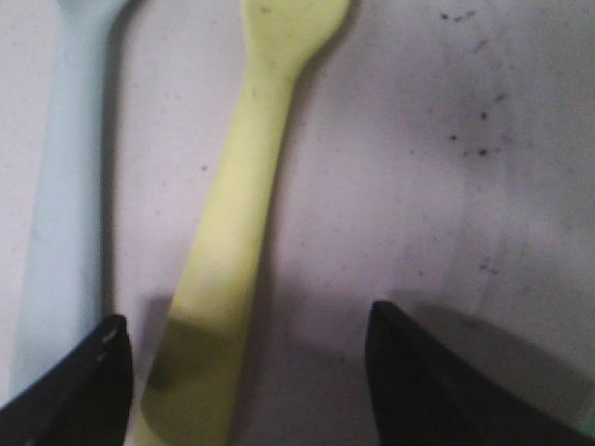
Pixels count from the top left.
### Based on this camera view, which vertical direction (down or up) increases the gripper's clearance from the plate seen at (437, 175)?
down

### Going sideways, which direction moves the gripper toward the plate seen at (437, 175): right or left?
right

